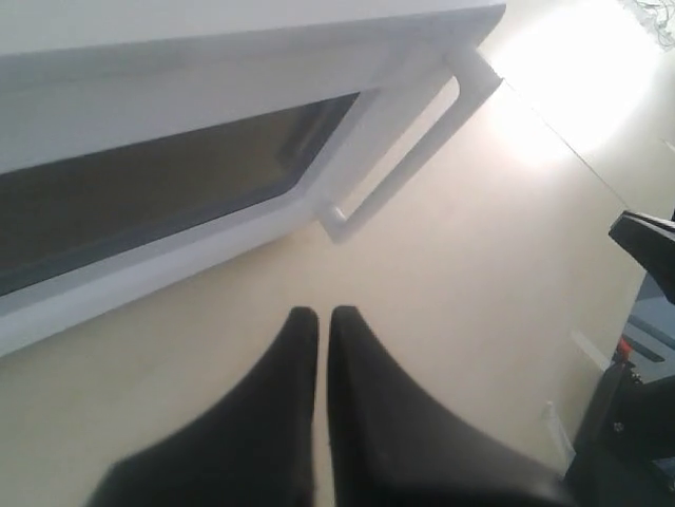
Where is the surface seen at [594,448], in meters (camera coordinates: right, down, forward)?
(0.234, 0.197, 0.475)

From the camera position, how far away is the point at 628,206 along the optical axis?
759 millimetres

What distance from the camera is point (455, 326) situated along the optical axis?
503mm

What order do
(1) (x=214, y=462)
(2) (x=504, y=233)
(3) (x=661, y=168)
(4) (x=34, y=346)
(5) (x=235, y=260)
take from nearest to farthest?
(1) (x=214, y=462) → (4) (x=34, y=346) → (5) (x=235, y=260) → (2) (x=504, y=233) → (3) (x=661, y=168)

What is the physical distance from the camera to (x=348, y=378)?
3.70 inches

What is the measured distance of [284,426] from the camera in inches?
2.73

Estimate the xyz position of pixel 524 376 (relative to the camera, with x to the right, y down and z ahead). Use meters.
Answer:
(0.183, 0.142, 0.507)

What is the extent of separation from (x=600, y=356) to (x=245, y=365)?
15.68 inches

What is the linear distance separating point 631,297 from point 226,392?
52.2cm

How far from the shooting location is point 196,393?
369mm

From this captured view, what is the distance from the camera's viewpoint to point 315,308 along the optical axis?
1.468 feet

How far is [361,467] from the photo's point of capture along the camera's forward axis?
72 mm

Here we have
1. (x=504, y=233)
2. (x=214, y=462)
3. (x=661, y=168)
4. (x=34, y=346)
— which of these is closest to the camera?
(x=214, y=462)

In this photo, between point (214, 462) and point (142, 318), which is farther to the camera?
point (142, 318)

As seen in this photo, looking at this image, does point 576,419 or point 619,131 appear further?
point 619,131

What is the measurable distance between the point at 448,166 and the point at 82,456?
0.481 m

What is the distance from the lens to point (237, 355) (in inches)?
15.59

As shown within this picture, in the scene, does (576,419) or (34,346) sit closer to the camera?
(34,346)

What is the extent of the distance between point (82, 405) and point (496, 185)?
0.511 metres

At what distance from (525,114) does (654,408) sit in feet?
1.467

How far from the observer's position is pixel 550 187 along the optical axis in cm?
70.1

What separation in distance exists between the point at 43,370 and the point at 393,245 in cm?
32.0

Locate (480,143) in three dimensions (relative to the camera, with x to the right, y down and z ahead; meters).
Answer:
(0.191, -0.115, 0.689)
